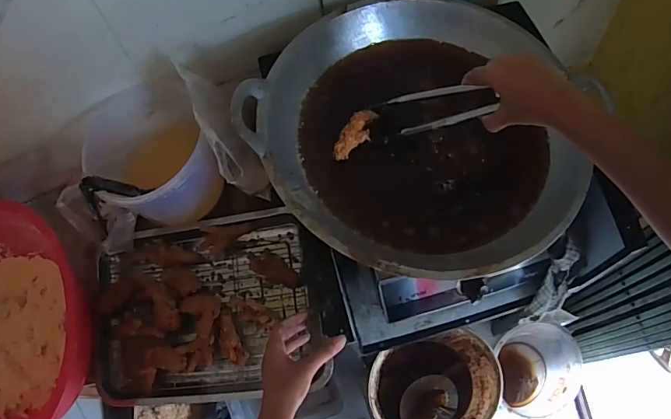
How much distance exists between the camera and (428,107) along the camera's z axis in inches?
24.76

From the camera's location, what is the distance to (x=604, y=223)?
0.599 metres

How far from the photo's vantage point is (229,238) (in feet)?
2.473

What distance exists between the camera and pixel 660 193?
1.036 feet

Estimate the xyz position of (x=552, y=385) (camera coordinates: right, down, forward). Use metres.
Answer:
(0.647, 0.509, 1.236)

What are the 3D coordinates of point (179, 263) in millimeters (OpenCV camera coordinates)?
(-245, 85, 724)

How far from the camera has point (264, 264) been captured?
0.728 meters

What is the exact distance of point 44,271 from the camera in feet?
2.560

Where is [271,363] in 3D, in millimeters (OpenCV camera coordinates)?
(-68, 168, 502)

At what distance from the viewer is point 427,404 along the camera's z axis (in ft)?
4.009

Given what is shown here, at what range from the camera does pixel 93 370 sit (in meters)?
0.688

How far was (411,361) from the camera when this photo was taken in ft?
4.290
